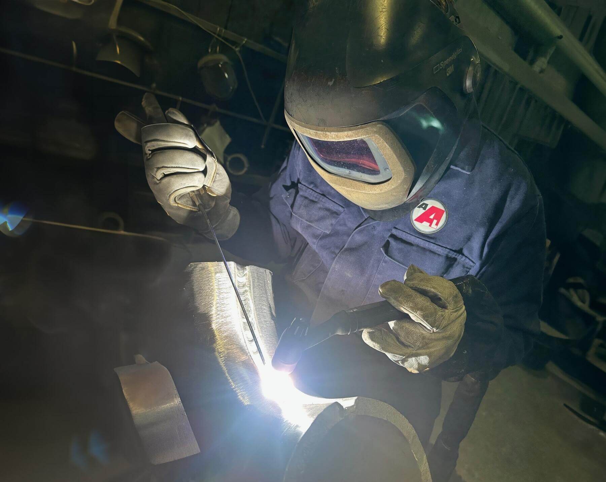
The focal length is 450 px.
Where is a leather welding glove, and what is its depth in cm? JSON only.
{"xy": [180, 168], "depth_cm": 57.1}
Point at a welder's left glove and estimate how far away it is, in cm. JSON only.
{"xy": [421, 321], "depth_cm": 49.3}
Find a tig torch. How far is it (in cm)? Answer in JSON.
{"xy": [331, 328], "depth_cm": 42.1}
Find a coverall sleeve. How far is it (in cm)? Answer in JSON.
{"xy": [503, 301], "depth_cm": 61.4}
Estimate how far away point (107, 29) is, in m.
0.595
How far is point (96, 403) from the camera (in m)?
0.341
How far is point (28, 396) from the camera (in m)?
0.333
